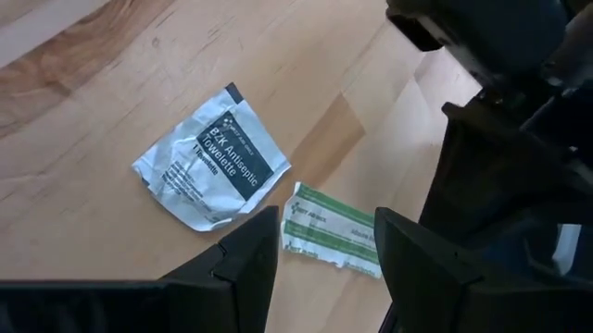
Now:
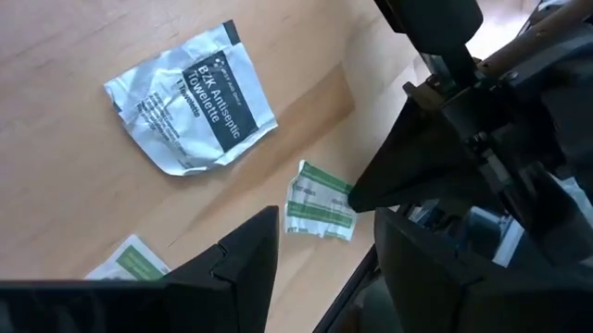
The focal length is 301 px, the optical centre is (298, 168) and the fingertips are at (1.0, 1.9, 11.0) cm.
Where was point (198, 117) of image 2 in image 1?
[217, 175]
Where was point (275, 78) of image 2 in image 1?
[281, 123]
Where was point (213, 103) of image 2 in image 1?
[228, 158]
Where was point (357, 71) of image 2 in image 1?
[359, 97]
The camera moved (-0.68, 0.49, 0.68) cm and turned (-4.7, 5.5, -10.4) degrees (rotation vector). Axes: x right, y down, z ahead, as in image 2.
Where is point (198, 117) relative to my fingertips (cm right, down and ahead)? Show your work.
In image 1: (217, 175)
Lens distortion: small
With the camera's turn undone = (217, 175) rotated by (4.7, -5.5, 10.4) degrees = (187, 132)
Parallax in y = 132 - 117 = 15 px
Pixels from centre = 132 - 168 = -36 px
Depth = (focal length × move down - pixels from centre × move ahead) / parallax = (301 × 0.49 - (-36) × 0.68) / 15 = (147.49 - (-24.48)) / 15 = 171.97 / 15 = 11.5 cm
Right of the camera = (x - centre x) × depth / focal length = (198 - 298) × 11.5 / 301 = -3.8 cm
Down from the camera = (y - centre y) × depth / focal length = (117 - 168) × 11.5 / 301 = -1.9 cm
From the fingertips = (right, down, depth) - fingertips = (-3.8, -1.9, 11.5) - (1.0, 1.9, 11.0) = (-4.8, -3.8, 0.5) cm
Between the fingers? no
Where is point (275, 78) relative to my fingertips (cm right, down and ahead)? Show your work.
In image 1: (281, 123)
Lens distortion: small
With the camera's turn undone = (281, 123) rotated by (4.7, -5.5, 10.4) degrees = (262, 92)
Parallax in y = 92 - 78 = 14 px
Pixels from centre = 92 - 168 = -76 px
Depth = (focal length × move down - pixels from centre × move ahead) / parallax = (301 × 0.49 - (-76) × 0.68) / 14 = (147.49 - (-51.68)) / 14 = 199.17 / 14 = 14.2 cm
Right of the camera = (x - centre x) × depth / focal length = (275 - 298) × 14.2 / 301 = -1.1 cm
Down from the camera = (y - centre y) × depth / focal length = (78 - 168) × 14.2 / 301 = -4.2 cm
From the fingertips = (right, down, depth) - fingertips = (-1.1, -4.2, 14.2) - (1.0, 1.9, 11.0) = (-2.1, -6.1, 3.2) cm
Between the fingers? no
